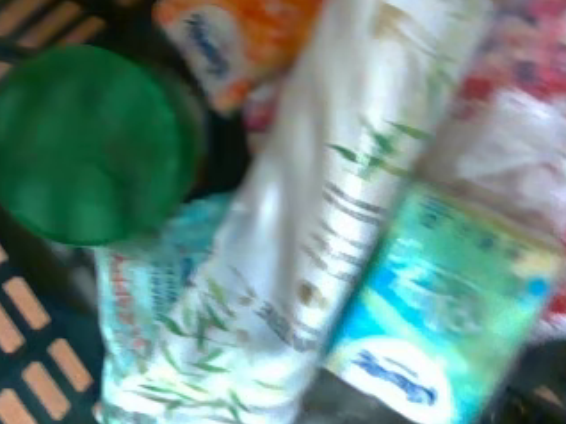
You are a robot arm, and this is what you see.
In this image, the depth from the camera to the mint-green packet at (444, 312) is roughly 180 millimetres.
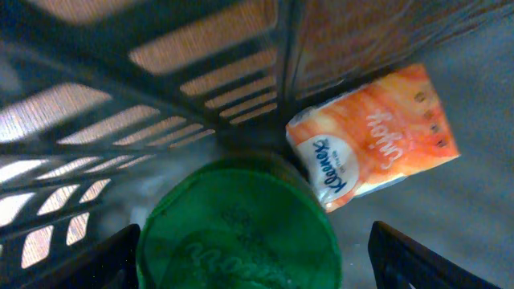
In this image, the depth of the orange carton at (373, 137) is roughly 129 millimetres.
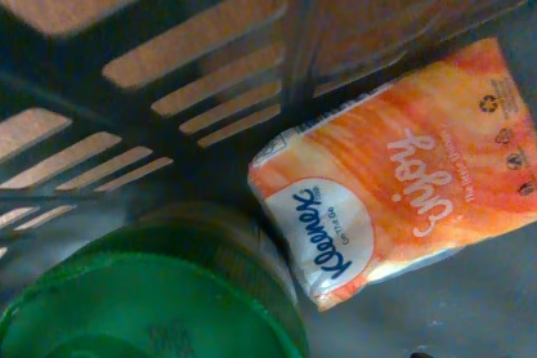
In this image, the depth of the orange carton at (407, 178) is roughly 116 millimetres.
